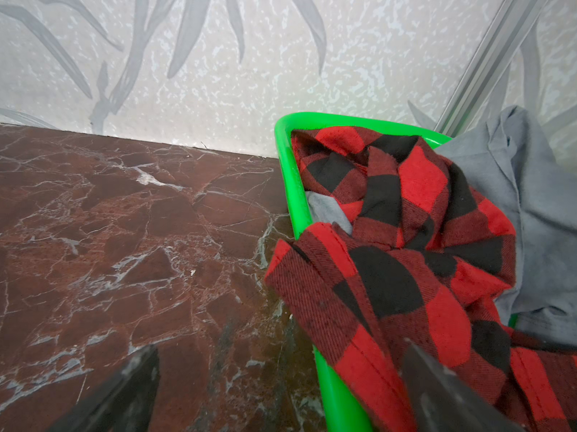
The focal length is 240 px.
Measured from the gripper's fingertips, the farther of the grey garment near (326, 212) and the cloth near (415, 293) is the grey garment.
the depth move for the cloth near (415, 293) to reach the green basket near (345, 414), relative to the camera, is closer
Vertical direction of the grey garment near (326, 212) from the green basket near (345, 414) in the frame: up
